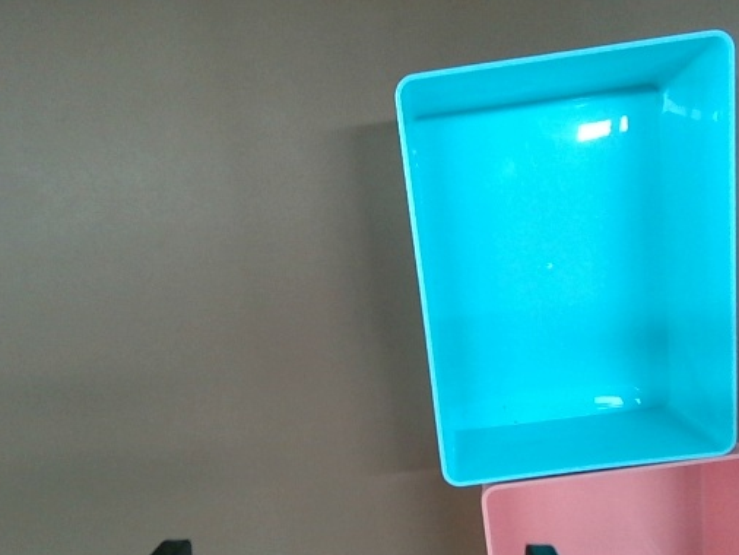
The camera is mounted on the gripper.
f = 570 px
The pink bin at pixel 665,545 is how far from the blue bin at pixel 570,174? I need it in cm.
Around 39.0 centimeters.
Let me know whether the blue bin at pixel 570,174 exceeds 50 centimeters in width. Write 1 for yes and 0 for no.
0
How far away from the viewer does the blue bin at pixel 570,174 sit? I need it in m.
Around 0.512 meters.
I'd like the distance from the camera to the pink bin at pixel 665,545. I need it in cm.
I'd estimate 58.6 centimeters.
